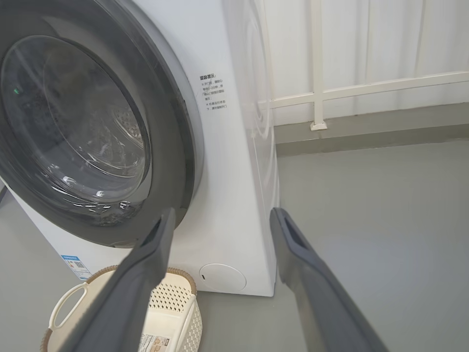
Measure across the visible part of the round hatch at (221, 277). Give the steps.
Real span ≈ 9.5 cm
Endpoints: (201, 276), (245, 279)
Span in pixels = √((245 − 201)² + (279 − 276)²) = 44 px
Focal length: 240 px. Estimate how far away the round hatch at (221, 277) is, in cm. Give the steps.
Distance from the camera = focal length × real span / span in pixels = 240 × 9.5 / 44 = 51.8 cm
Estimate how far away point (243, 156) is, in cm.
34.4
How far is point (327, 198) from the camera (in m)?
0.777
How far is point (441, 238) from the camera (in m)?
0.546
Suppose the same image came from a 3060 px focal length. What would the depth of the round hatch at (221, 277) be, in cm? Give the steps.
Distance from the camera = focal length × real span / span in pixels = 3060 × 9.5 / 44 = 660.7 cm
